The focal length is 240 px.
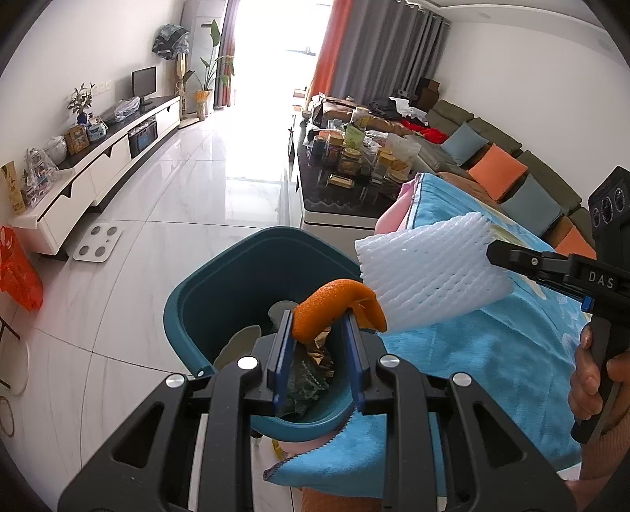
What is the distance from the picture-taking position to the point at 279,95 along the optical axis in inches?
123.00

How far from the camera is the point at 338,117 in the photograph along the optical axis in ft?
6.003

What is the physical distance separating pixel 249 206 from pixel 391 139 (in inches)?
34.46

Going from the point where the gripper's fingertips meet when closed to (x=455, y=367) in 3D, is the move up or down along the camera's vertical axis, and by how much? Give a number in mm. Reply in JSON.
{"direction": "down", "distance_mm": 48}

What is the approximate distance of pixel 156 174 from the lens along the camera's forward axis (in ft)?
4.689

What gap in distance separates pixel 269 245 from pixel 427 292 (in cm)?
19.5

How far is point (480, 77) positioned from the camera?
5.756 ft

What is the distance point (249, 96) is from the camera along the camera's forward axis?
3032 mm

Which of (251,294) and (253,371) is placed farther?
(251,294)

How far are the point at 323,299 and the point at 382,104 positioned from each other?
285.3 centimetres

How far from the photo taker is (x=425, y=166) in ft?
5.556

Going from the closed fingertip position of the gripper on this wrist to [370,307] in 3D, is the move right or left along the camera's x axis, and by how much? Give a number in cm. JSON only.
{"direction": "right", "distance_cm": 2.9}

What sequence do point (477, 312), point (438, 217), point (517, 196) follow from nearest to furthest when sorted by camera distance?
point (477, 312) → point (438, 217) → point (517, 196)

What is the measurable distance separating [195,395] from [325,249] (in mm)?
232

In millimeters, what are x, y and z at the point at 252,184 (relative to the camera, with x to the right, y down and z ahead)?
(-440, -478, 1557)

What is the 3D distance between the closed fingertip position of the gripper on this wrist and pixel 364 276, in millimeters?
46

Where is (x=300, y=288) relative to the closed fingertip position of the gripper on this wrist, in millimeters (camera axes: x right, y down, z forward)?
(-22, 9, 181)

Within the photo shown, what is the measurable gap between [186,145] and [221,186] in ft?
2.899

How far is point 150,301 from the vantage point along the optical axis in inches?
31.65

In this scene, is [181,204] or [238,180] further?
[238,180]

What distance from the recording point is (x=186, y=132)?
2.033 metres

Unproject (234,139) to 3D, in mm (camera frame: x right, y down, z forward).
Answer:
(-801, -1106, 2048)

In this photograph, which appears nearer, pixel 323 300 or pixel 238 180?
pixel 323 300

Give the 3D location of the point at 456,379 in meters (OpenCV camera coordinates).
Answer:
(0.047, 0.042, 0.064)

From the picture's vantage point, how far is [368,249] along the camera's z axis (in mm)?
164

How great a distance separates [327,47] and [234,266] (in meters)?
3.421

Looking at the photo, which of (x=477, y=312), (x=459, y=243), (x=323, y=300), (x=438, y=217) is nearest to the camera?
(x=323, y=300)
